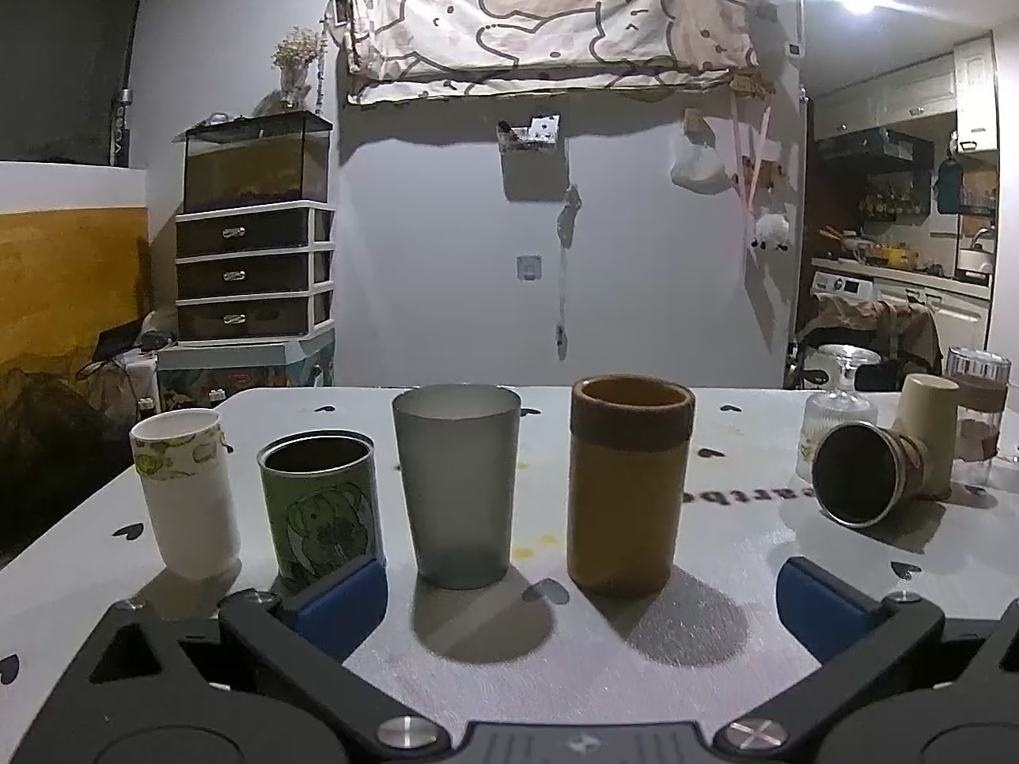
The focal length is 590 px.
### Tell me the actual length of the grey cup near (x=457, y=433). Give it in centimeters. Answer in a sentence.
The overall length of the grey cup near (x=457, y=433) works out to 12.6 cm.

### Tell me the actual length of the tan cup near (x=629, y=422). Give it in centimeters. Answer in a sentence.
The overall length of the tan cup near (x=629, y=422) works out to 13.6 cm.

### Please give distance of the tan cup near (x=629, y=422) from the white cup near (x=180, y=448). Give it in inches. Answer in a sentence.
The tan cup near (x=629, y=422) and the white cup near (x=180, y=448) are 10.3 in apart.

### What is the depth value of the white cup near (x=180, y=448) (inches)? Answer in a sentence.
The estimated depth of the white cup near (x=180, y=448) from the camera is 11.4 in.

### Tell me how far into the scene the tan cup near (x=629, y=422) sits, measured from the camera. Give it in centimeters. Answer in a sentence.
In camera coordinates, the tan cup near (x=629, y=422) has a depth of 31.6 cm.

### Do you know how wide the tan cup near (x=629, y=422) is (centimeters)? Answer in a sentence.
In reality, the tan cup near (x=629, y=422) is 6.7 cm wide.

